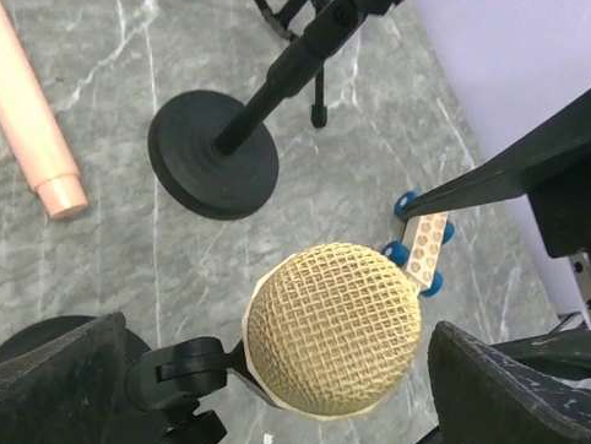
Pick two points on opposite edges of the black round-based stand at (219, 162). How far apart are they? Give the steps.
Real size ≈ 10.6 cm
Edges: (163, 106), (261, 204)
Size in pixels = √((261 - 163)² + (204 - 106)²) = 139 px
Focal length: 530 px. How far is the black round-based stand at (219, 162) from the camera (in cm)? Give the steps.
Depth = focal length · real size / size in pixels = 530 · 10.6 / 139 = 40.4 cm
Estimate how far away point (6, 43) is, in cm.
32.9
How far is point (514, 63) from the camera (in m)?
0.633
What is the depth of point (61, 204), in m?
0.331
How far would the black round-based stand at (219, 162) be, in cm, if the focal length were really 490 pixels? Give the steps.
Depth = focal length · real size / size in pixels = 490 · 10.6 / 139 = 37.4 cm
